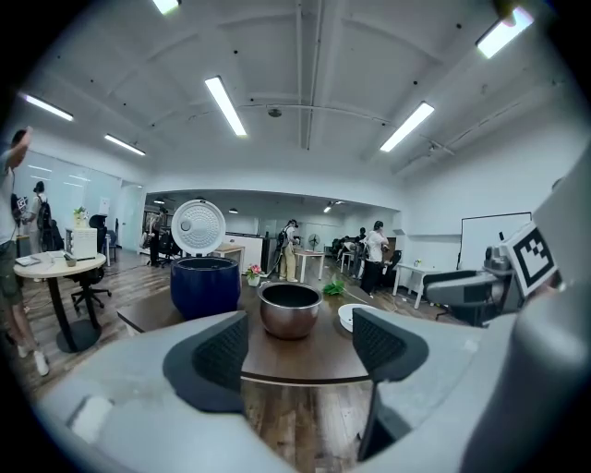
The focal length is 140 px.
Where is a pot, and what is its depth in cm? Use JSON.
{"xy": [288, 309], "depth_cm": 37.1}
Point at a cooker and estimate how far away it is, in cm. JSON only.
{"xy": [204, 286], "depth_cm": 39.7}
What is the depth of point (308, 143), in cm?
287.0
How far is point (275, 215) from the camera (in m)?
5.083
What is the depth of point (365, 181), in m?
3.171
